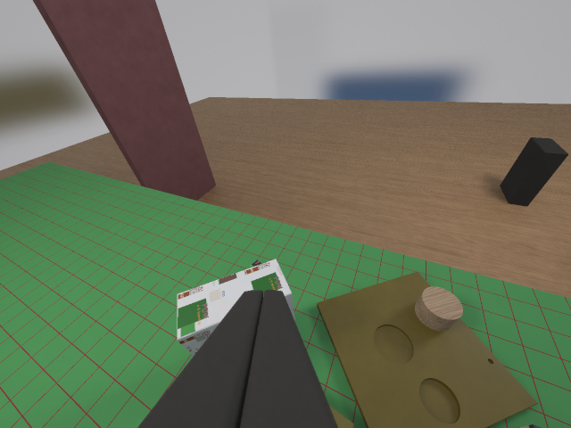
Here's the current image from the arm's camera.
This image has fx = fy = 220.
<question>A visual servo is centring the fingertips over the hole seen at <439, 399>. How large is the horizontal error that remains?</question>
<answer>roughly 146mm</answer>
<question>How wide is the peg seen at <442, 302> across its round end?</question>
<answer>roughly 42mm</answer>
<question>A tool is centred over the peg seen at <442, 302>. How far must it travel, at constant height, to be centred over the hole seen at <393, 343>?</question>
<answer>roughly 71mm</answer>
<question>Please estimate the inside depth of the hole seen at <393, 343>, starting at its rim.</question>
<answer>roughly 4mm</answer>
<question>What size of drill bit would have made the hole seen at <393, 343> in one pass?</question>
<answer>roughly 43mm</answer>
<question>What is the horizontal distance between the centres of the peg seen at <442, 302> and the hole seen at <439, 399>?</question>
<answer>roughly 93mm</answer>
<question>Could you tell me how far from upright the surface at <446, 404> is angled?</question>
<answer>roughly 90°</answer>
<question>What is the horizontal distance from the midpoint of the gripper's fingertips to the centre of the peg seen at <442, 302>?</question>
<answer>roughly 203mm</answer>
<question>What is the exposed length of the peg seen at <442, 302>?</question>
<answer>roughly 31mm</answer>
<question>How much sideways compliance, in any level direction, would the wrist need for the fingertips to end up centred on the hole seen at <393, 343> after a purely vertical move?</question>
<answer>roughly 133mm</answer>
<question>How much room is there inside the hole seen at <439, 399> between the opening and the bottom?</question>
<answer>roughly 5mm</answer>
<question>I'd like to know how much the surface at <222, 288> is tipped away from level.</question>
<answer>roughly 0°</answer>
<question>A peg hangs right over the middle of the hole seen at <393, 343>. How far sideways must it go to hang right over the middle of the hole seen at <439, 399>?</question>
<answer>roughly 58mm</answer>
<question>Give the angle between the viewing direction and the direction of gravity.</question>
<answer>roughly 51°</answer>
